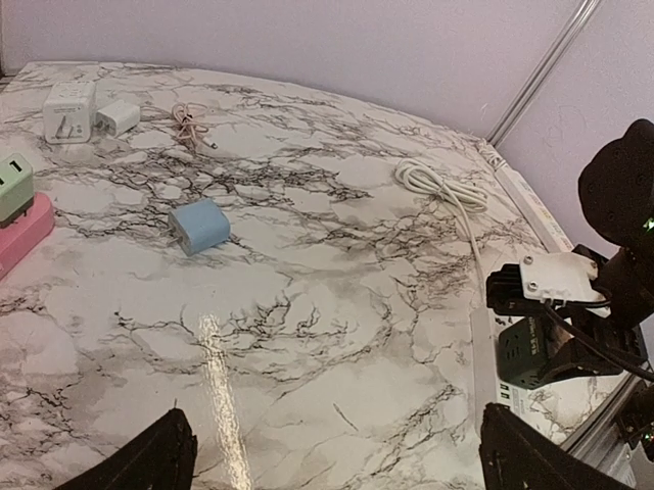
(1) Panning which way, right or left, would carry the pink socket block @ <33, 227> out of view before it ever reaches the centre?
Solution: right
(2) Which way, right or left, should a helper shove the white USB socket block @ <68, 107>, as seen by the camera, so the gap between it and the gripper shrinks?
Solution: right
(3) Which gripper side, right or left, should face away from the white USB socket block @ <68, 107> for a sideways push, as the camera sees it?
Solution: right
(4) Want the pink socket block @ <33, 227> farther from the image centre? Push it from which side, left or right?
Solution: right
